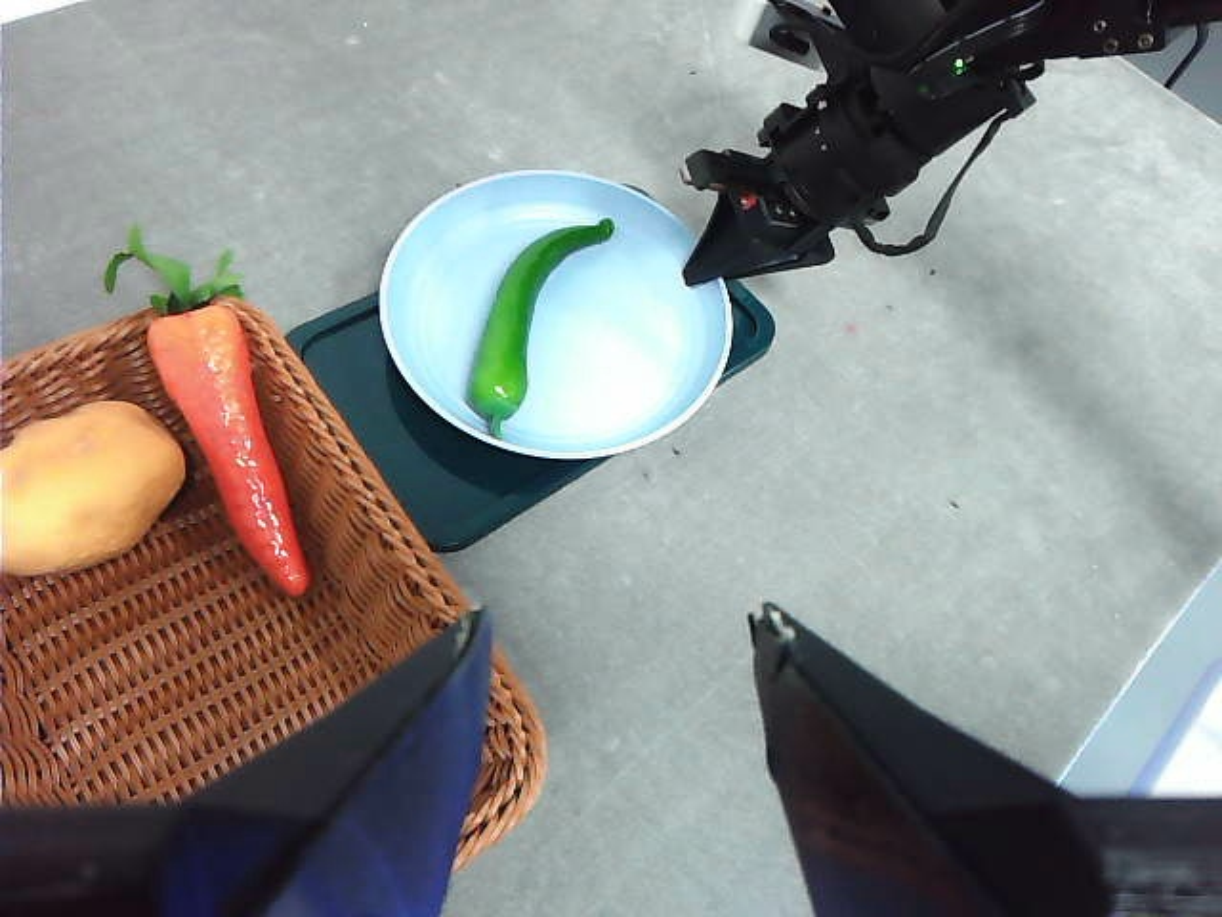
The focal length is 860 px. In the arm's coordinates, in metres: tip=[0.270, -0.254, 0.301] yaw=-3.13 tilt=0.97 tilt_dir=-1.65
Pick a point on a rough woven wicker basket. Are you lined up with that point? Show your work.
Rough woven wicker basket: at (159, 663)
Where the gripper would land if it went straight down: (534, 908)
Error right in the picture: about -0.169 m
Error up in the picture: about 0.090 m
Picture right, in the arm's axes = (cos(yaw), sin(yaw)) = (cos(-3.13), sin(-3.13)) = (-1.000, -0.012)
Picture up, in the arm's axes = (-sin(yaw), cos(yaw)) = (0.012, -1.000)
Move = error right * picture right + error up * picture up = -0.169 * (-1.000, -0.012) + 0.090 * (0.012, -1.000) = (0.170, -0.088) m
Target = tip + move = (0.270, -0.254) + (0.170, -0.088) = (0.440, -0.342) m
Length of the move = sqrt(0.170^2 + (-0.088)^2) = 0.191 m
Lined up (within 0.02 m)? 0.191 >= 0.02, so no
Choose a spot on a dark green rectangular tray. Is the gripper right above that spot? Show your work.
Dark green rectangular tray: at (461, 486)
Where the gripper would land if it went straight down: (534, 908)
Error right in the picture: about -0.051 m
Error up in the picture: about 0.197 m
Picture right, in the arm's axes = (cos(yaw), sin(yaw)) = (cos(-3.13), sin(-3.13)) = (-1.000, -0.012)
Picture up, in the arm's axes = (-sin(yaw), cos(yaw)) = (0.012, -1.000)
Move = error right * picture right + error up * picture up = -0.051 * (-1.000, -0.012) + 0.197 * (0.012, -1.000) = (0.053, -0.196) m
Target = tip + move = (0.270, -0.254) + (0.053, -0.196) = (0.323, -0.450) m
Length of the move = sqrt(0.053^2 + (-0.196)^2) = 0.203 m
Lined up (within 0.02 m)? 0.203 >= 0.02, so no
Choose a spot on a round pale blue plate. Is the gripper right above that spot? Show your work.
Round pale blue plate: at (631, 342)
Where the gripper would land if it went straight down: (534, 908)
Error right in the picture: about 0.041 m
Error up in the picture: about 0.306 m
Picture right, in the arm's axes = (cos(yaw), sin(yaw)) = (cos(-3.13), sin(-3.13)) = (-1.000, -0.012)
Picture up, in the arm's axes = (-sin(yaw), cos(yaw)) = (0.012, -1.000)
Move = error right * picture right + error up * picture up = 0.041 * (-1.000, -0.012) + 0.306 * (0.012, -1.000) = (-0.037, -0.306) m
Target = tip + move = (0.270, -0.254) + (-0.037, -0.306) = (0.233, -0.560) m
Length of the move = sqrt((-0.037)^2 + (-0.306)^2) = 0.308 m
Lined up (within 0.02 m)? 0.308 >= 0.02, so no
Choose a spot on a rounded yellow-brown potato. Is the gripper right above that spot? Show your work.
Rounded yellow-brown potato: at (90, 476)
Where the gripper would land if it went straight down: (534, 908)
Error right in the picture: about -0.196 m
Error up in the picture: about 0.147 m
Picture right, in the arm's axes = (cos(yaw), sin(yaw)) = (cos(-3.13), sin(-3.13)) = (-1.000, -0.012)
Picture up, in the arm's axes = (-sin(yaw), cos(yaw)) = (0.012, -1.000)
Move = error right * picture right + error up * picture up = -0.196 * (-1.000, -0.012) + 0.147 * (0.012, -1.000) = (0.198, -0.145) m
Target = tip + move = (0.270, -0.254) + (0.198, -0.145) = (0.468, -0.399) m
Length of the move = sqrt(0.198^2 + (-0.145)^2) = 0.245 m
Lined up (within 0.02 m)? 0.245 >= 0.02, so no
